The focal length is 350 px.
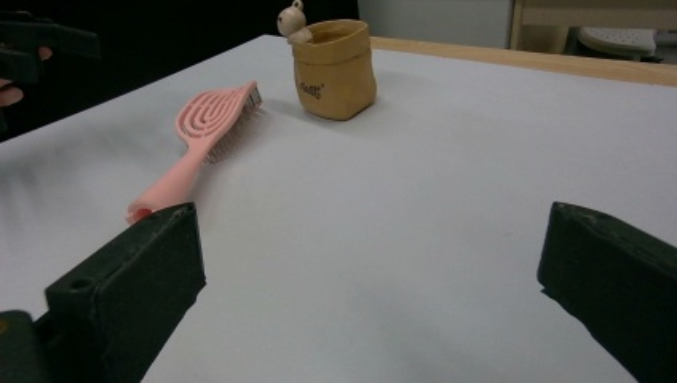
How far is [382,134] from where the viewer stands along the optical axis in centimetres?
31.3

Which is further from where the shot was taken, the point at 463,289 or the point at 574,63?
the point at 574,63

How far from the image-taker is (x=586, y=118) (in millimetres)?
274

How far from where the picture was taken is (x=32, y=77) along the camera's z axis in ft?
0.92

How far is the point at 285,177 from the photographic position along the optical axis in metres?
0.29

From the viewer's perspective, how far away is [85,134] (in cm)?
45.0

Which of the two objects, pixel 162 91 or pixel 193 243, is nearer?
pixel 193 243

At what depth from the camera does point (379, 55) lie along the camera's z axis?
475 mm

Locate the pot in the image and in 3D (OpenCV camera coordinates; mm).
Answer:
[334,67], at (-3, -111, 311)

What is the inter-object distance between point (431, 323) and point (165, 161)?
0.987 feet

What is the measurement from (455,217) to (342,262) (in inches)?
3.03

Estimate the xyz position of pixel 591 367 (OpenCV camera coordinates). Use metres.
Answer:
(0.104, 0.073, 0.142)

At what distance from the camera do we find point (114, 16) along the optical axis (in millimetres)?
1076

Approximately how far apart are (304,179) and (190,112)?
0.514 ft

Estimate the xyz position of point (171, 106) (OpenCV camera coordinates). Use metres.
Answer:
(-0.228, -0.117, 0.474)

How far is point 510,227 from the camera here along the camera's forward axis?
8.07 inches

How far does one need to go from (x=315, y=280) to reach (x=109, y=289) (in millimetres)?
149

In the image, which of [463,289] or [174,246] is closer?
[174,246]
